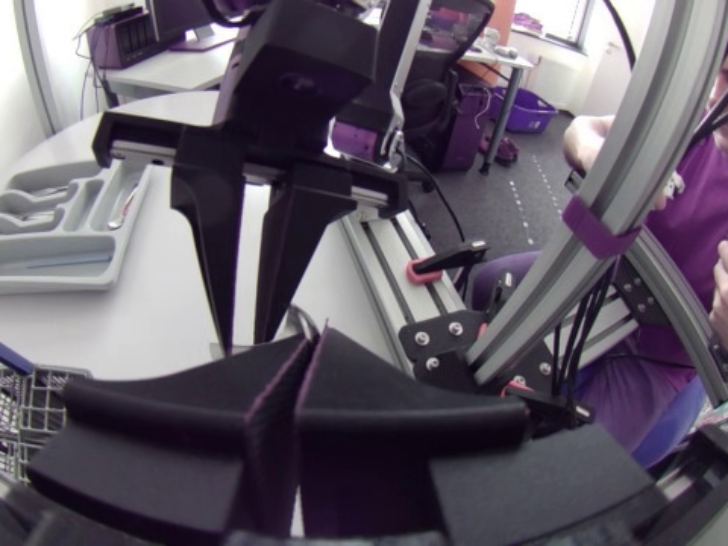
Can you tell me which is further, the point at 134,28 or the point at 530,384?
the point at 134,28

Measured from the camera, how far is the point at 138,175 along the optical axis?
0.49 meters

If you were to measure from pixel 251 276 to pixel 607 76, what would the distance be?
12.451 ft

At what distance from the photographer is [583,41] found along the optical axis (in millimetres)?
2479

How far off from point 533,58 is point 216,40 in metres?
2.72

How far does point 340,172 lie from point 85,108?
1478mm

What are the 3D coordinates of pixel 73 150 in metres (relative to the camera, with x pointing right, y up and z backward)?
(-0.661, 0.269, -0.540)

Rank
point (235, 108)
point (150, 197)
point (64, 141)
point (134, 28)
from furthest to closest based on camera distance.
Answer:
point (134, 28) > point (64, 141) > point (150, 197) > point (235, 108)

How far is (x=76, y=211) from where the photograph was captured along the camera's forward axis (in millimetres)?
388

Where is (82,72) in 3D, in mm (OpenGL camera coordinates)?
(-1150, 815, -873)

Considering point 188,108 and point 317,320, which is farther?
point 188,108

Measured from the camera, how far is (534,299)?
19.0 centimetres

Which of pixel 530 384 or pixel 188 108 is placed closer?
pixel 530 384

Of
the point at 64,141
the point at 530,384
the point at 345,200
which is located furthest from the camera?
the point at 64,141

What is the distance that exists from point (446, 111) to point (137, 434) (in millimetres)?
1408

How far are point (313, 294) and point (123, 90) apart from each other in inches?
49.14

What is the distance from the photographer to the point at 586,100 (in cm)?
278.9

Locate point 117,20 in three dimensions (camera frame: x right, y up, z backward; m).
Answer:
(-0.897, 0.926, -0.760)

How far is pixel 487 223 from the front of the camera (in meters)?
1.65

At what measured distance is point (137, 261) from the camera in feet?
1.28

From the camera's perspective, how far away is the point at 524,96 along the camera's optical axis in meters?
2.54

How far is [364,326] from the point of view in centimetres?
38.6

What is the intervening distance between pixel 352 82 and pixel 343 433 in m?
0.11
